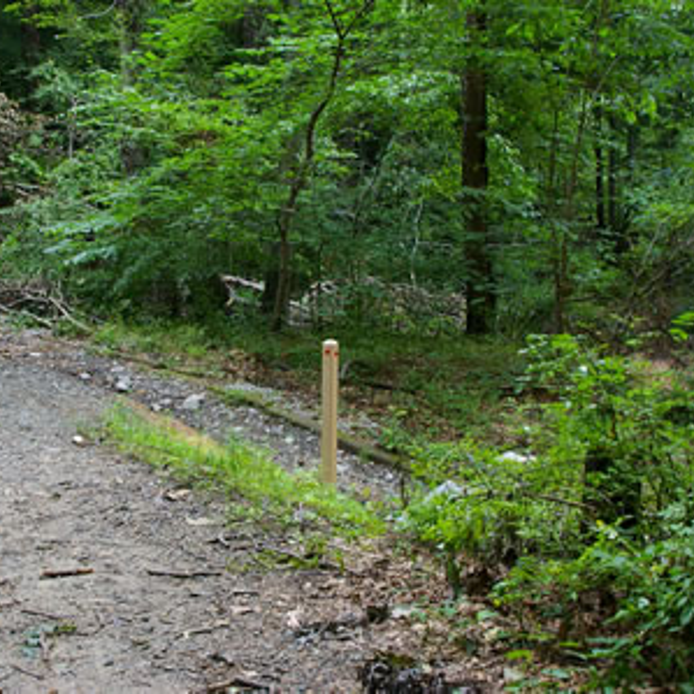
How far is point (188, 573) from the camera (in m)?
4.145
